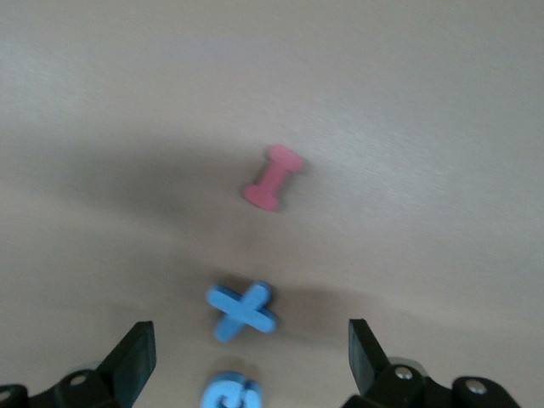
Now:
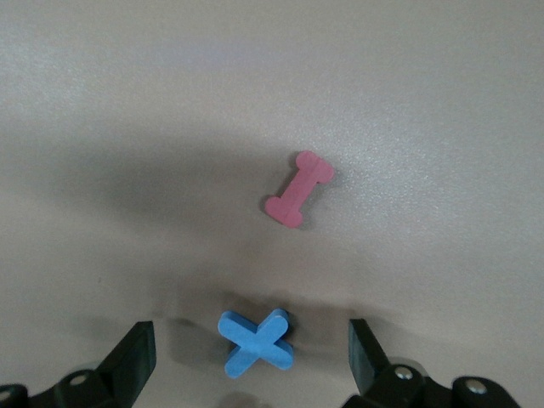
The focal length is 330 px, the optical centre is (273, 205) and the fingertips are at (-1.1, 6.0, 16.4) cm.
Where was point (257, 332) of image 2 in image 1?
[242, 301]
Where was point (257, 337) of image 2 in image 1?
[242, 305]
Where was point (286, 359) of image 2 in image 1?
[269, 324]
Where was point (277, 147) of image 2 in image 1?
[253, 142]
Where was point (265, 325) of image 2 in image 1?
[248, 295]
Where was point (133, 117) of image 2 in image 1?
[128, 119]
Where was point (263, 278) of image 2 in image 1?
[244, 254]
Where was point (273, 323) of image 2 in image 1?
[255, 293]
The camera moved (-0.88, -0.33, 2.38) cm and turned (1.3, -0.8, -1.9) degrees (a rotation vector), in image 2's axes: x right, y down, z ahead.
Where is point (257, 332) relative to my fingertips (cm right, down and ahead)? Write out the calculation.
Match in image 1: (242, 301)
Lens distortion: small
With the camera's turn undone = (242, 301) rotated by (-1.3, 0.8, 1.9) degrees = (243, 308)
Shift in y = 308 - 332 = -24 px
Pixels from centre = 308 - 205 = 103 px
Depth = (focal length * move down - pixels from centre * move ahead) / shift = (330 * (-0.33) - 103 * 2.38) / (-24) = (-108.9 - 245.14) / (-24) = -354.04 / (-24) = 14.8 cm
Right of the camera = (x - centre x) * depth / focal length = (257 - 273) * 14.8 / 330 = -0.7 cm
Down from the camera = (y - centre y) * depth / focal length = (332 - 205) * 14.8 / 330 = 5.7 cm
Offset = (right, down, depth) - fingertips = (-0.7, 5.7, 14.8) - (-1.1, 6.0, 16.4) = (0.4, -0.3, -1.6) cm
Between the fingers? yes
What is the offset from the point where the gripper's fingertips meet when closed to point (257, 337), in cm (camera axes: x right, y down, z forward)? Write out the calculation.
Match in image 1: (242, 305)
Lens distortion: small
With the camera's turn undone = (242, 305) rotated by (-1.3, 0.8, 1.9) degrees = (243, 312)
Shift in y = 312 - 337 = -25 px
Pixels from centre = 312 - 205 = 107 px
Depth = (focal length * move down - pixels from centre * move ahead) / shift = (330 * (-0.33) - 107 * 2.38) / (-25) = (-108.9 - 254.66) / (-25) = -363.56 / (-25) = 14.5 cm
Right of the camera = (x - centre x) * depth / focal length = (257 - 273) * 14.5 / 330 = -0.7 cm
Down from the camera = (y - centre y) * depth / focal length = (337 - 205) * 14.5 / 330 = 5.8 cm
Offset = (right, down, depth) - fingertips = (-0.7, 5.8, 14.5) - (-1.1, 6.0, 16.4) = (0.4, -0.2, -1.9) cm
Between the fingers? yes
